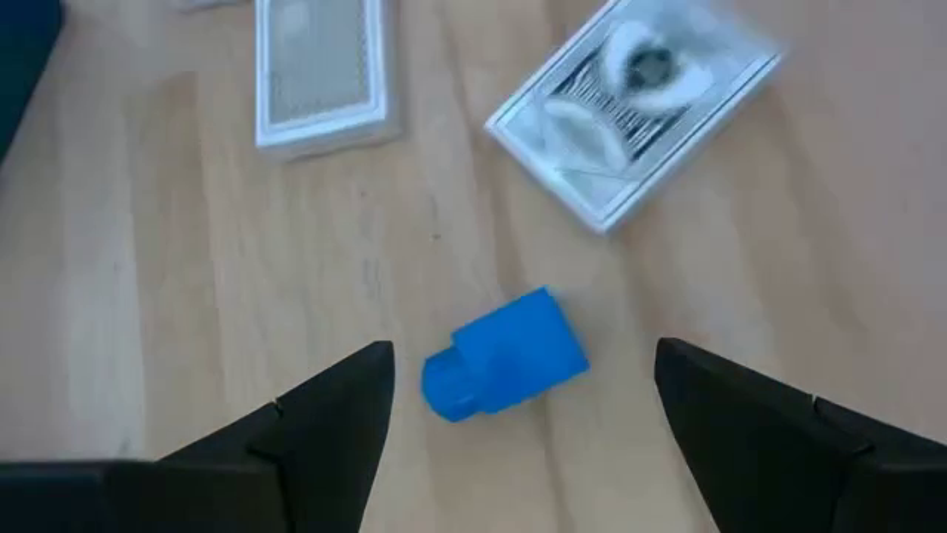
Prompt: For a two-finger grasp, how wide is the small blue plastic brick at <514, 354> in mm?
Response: about 31 mm

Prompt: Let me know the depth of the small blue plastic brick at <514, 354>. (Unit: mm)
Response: about 164 mm

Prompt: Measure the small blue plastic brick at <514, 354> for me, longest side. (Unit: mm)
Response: about 58 mm

